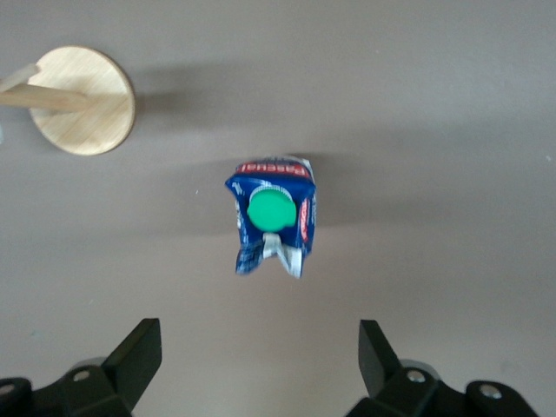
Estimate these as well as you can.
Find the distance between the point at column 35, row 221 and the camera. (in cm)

Approx. 45.2 centimeters

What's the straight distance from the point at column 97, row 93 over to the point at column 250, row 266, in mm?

Approx. 304 millimeters

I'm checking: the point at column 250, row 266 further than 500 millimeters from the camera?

No

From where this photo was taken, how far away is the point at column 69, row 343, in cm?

Approx. 50.2 centimeters

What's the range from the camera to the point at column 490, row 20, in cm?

Approx. 38.3 centimeters

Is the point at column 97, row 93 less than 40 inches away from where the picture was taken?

Yes

